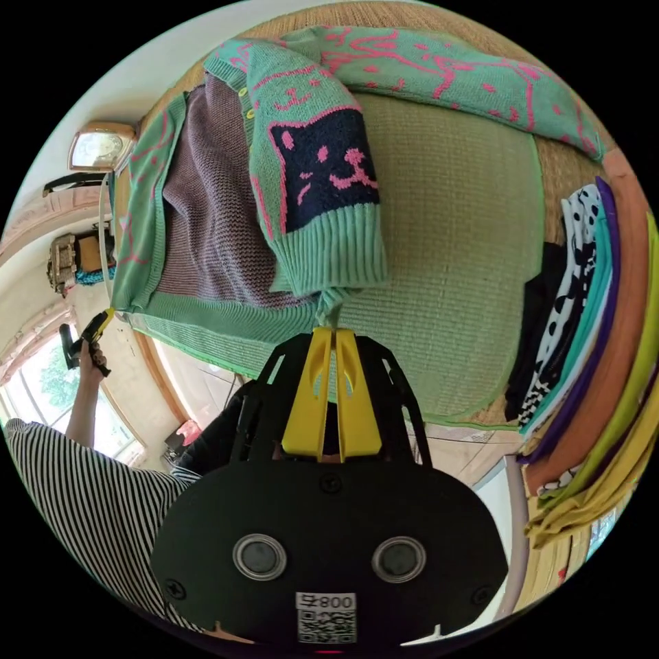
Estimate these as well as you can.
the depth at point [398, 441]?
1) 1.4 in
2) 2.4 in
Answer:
2
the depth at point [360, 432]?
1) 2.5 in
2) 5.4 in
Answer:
1
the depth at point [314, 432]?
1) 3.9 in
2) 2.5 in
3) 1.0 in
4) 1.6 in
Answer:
2
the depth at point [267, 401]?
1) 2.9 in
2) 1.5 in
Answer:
1
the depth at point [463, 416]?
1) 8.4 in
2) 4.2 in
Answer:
1
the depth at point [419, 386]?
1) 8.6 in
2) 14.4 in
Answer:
1
